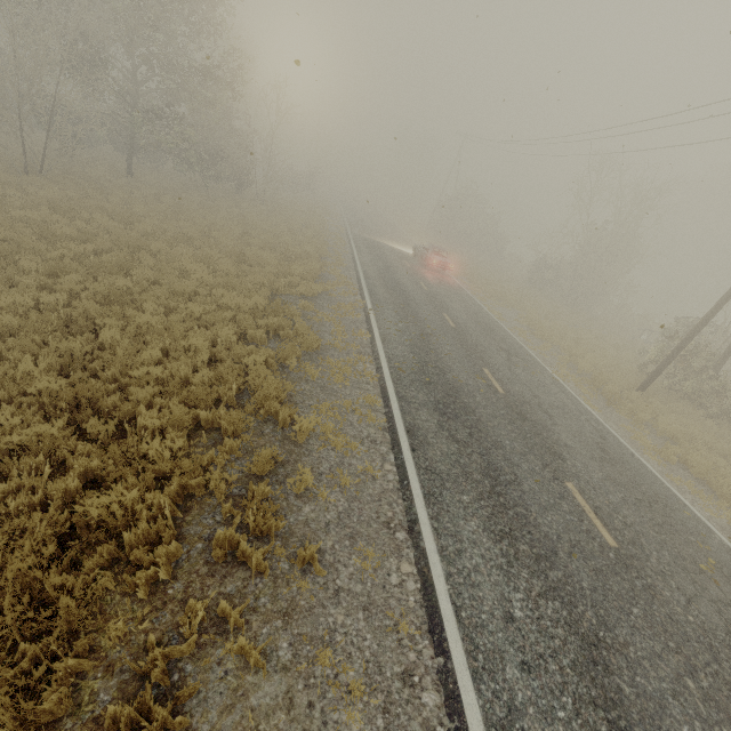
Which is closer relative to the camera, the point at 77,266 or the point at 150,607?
the point at 150,607

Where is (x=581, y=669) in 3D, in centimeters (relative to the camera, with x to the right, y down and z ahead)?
(268, 377, 453)

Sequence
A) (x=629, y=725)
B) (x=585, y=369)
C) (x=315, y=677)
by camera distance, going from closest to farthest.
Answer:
(x=315, y=677) < (x=629, y=725) < (x=585, y=369)

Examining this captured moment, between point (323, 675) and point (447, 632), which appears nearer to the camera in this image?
point (323, 675)

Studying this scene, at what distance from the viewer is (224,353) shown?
8.72 metres

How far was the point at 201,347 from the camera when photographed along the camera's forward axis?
324 inches

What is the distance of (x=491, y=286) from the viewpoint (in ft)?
85.3

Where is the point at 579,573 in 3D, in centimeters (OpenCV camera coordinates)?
(340, 331, 580)

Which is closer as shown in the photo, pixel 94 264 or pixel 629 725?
pixel 629 725

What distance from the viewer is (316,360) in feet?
32.5

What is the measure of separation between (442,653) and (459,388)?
6820 millimetres

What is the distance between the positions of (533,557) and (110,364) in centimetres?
828

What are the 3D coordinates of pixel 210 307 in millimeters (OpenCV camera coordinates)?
(-4208, -1568, 9938)

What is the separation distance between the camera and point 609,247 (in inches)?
1070

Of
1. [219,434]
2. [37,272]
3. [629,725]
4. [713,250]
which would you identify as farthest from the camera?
[713,250]

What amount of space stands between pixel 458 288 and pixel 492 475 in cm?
1733

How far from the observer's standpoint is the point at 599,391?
47.6ft

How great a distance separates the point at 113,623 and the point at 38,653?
0.60 m

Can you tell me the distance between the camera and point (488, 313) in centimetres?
1955

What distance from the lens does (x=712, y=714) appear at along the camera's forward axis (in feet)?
14.7

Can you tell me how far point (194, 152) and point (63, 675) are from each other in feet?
86.4

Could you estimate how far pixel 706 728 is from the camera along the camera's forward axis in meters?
4.32
